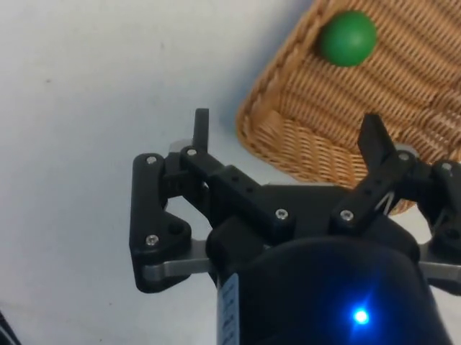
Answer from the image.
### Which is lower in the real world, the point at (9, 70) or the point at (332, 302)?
point at (9, 70)

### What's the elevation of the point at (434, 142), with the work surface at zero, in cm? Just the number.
2.9

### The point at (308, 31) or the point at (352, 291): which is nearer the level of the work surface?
point at (308, 31)

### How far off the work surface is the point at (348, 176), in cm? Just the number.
3.8

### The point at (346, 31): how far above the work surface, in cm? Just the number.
3.9

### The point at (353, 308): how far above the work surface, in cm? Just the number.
32.3

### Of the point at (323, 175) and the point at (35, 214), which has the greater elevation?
point at (323, 175)

